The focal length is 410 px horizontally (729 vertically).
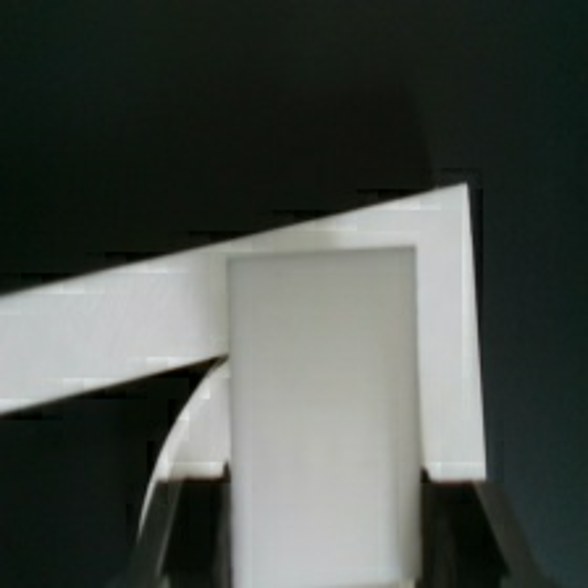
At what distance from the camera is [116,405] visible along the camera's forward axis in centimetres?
16.9

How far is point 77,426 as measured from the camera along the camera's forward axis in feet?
0.553

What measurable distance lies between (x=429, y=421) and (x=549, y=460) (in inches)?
2.71

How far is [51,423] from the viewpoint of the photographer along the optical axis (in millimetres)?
168

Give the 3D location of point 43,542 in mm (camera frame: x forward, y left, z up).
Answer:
(171, 105, -58)

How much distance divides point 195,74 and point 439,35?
97 mm

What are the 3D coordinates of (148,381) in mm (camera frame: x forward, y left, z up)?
(169, 61, -21)

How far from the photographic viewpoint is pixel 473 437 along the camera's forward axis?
0.147 m

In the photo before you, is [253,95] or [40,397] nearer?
[40,397]

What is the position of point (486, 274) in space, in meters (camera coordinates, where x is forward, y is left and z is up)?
(0.171, -0.078, 0.003)

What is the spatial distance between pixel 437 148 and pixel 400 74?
0.073ft

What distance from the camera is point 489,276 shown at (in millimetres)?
172

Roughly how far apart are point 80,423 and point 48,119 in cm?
6.9

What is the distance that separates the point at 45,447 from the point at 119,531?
35mm

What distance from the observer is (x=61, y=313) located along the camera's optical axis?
0.449 feet

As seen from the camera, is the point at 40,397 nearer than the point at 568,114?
Yes

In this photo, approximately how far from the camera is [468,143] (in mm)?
169

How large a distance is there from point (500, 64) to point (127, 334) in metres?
0.153

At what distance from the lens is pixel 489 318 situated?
172 mm

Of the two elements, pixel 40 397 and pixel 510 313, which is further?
pixel 510 313

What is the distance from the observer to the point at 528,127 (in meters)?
0.169
